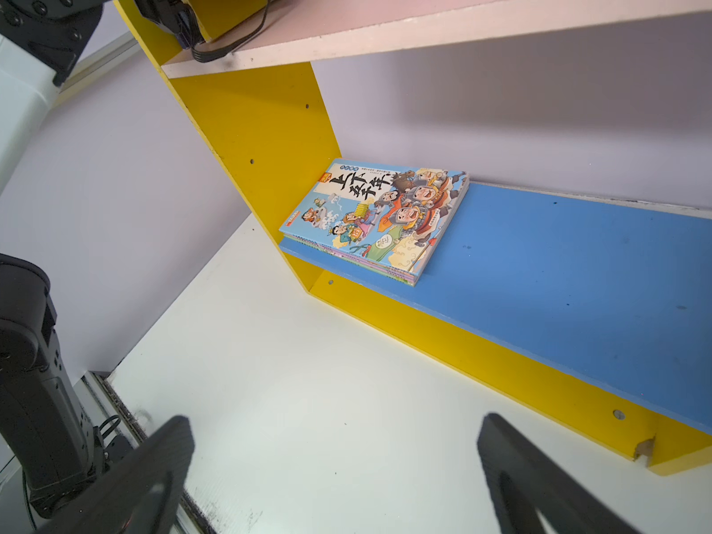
- Depth check: which is nearer the camera, the surface at (x=519, y=165) or the surface at (x=168, y=509)?
- the surface at (x=168, y=509)
- As seen in the photo, which lies farther from the camera: the surface at (x=232, y=480) or the surface at (x=100, y=292)?
- the surface at (x=100, y=292)
- How long would a straight line from the surface at (x=384, y=459) to the surface at (x=168, y=509) be (mm)?
- around 370mm
- What distance separates the surface at (x=384, y=459) from the camera (mm)?
- around 399mm
